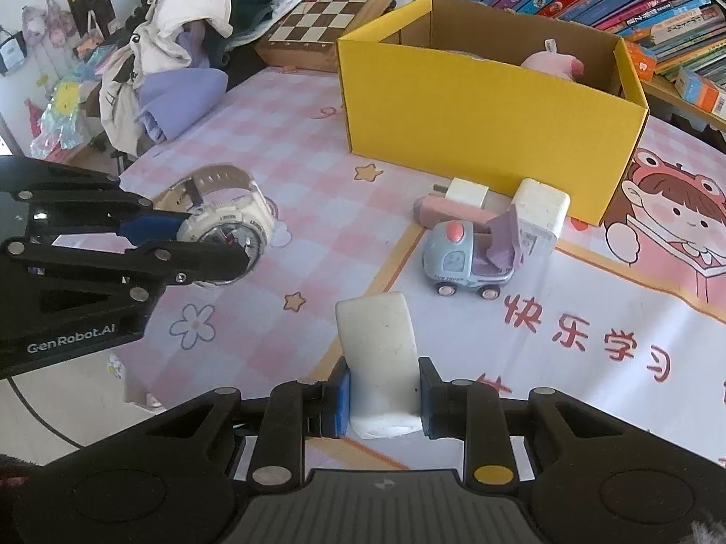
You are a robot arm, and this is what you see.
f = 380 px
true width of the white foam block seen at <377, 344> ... 2.4 centimeters
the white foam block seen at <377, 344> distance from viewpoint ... 13.2 centimeters
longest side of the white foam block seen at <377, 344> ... 5.3 centimeters
